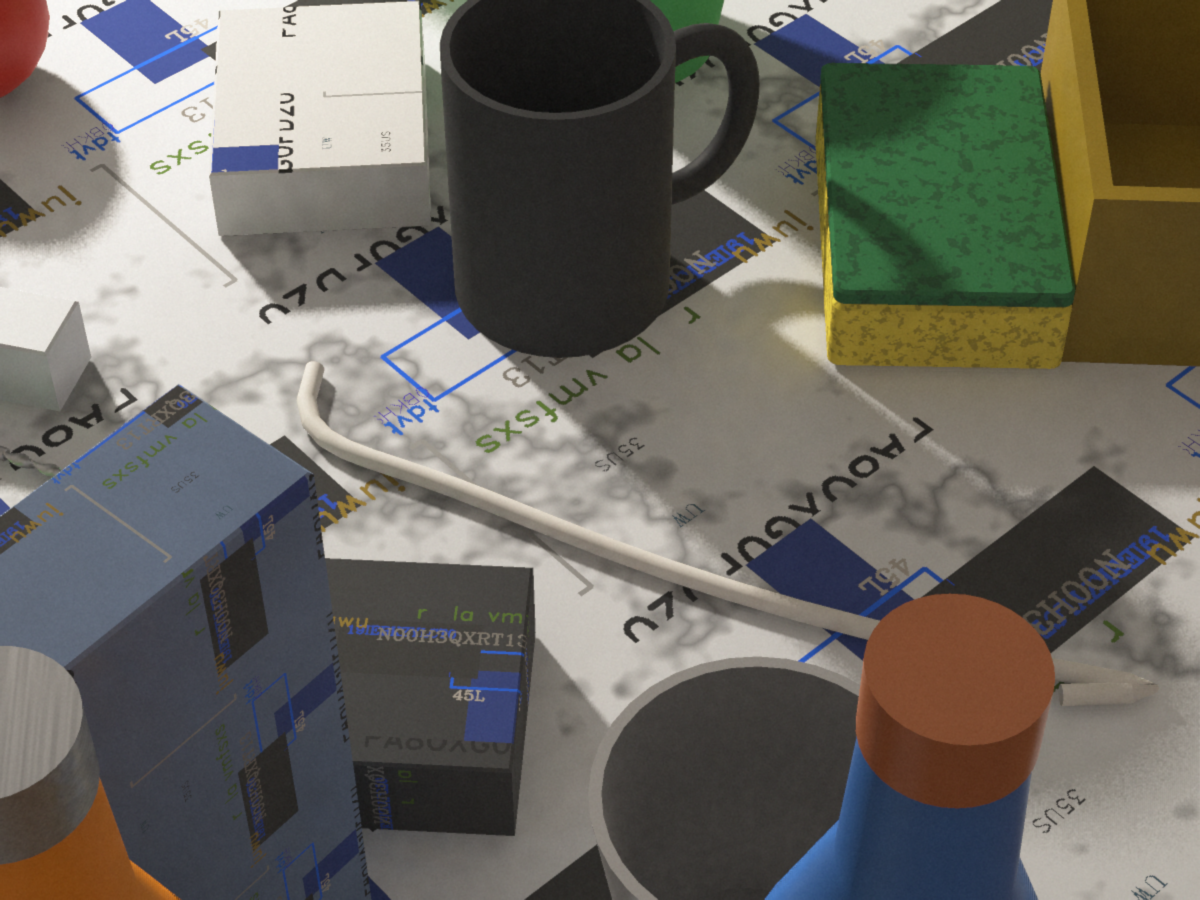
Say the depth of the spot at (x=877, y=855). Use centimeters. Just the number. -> 39.3
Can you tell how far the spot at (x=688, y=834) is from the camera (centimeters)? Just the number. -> 59.1
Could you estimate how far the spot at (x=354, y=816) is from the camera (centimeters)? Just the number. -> 57.3
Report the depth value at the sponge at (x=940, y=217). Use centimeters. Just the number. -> 74.1
